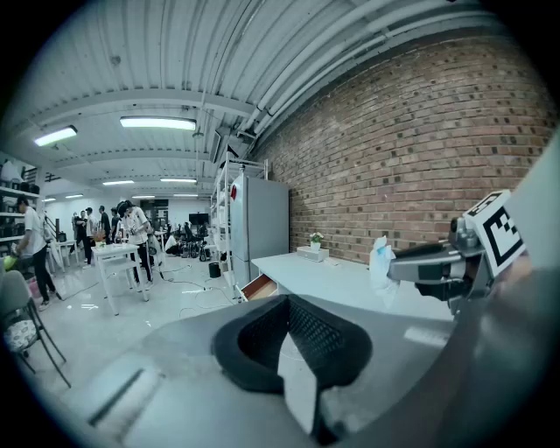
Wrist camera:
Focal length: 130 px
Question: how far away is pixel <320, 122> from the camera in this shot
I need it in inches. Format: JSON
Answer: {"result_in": 42.6}

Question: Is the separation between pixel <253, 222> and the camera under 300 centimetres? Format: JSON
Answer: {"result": true}

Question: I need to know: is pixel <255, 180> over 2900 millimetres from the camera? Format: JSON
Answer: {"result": false}

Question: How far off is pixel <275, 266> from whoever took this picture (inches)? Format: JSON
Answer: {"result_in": 35.3}

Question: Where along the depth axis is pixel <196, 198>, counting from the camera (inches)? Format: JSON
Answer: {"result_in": 165.5}

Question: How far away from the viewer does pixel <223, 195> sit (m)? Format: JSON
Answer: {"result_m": 1.768}

